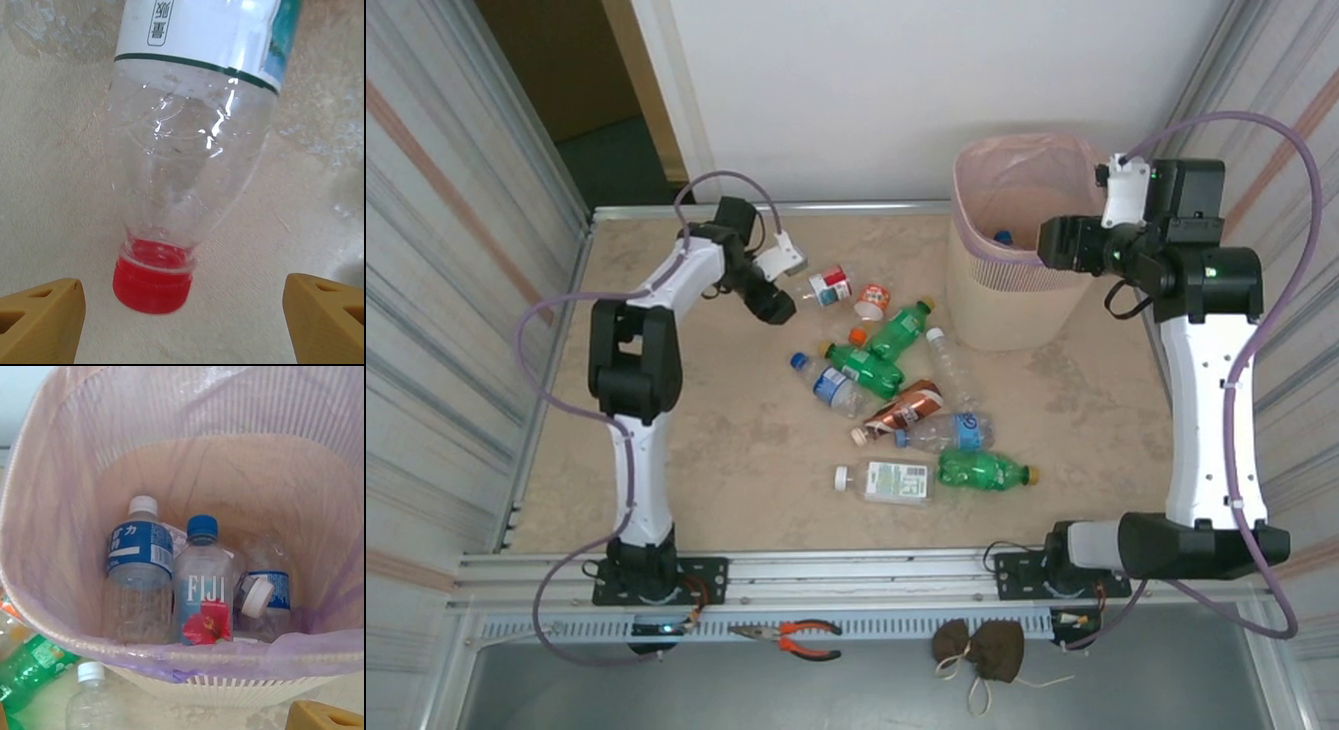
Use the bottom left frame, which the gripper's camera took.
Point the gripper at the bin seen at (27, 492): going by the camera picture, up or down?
up

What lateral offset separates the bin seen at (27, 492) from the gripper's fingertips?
left 7.5 centimetres

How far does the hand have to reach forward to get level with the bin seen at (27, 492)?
17.0 centimetres

